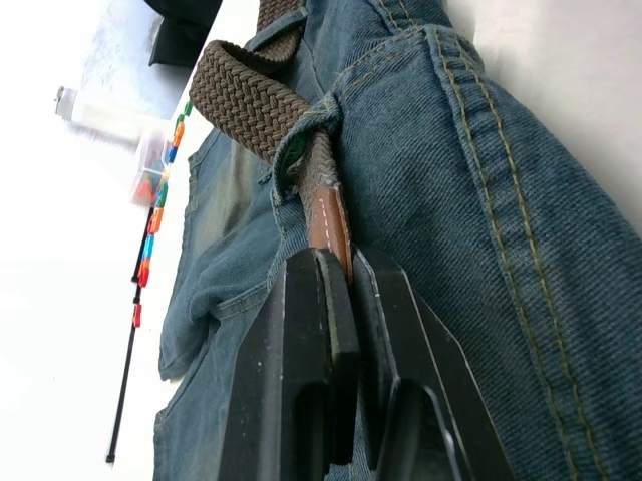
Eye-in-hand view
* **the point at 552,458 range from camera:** 0.068 metres
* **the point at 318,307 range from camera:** 0.066 metres
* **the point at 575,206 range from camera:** 0.076 metres
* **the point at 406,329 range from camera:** 0.063 metres
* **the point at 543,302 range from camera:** 0.073 metres
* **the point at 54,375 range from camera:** 0.552 metres
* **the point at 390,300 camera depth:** 0.067 metres
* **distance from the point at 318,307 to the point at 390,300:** 0.012 metres
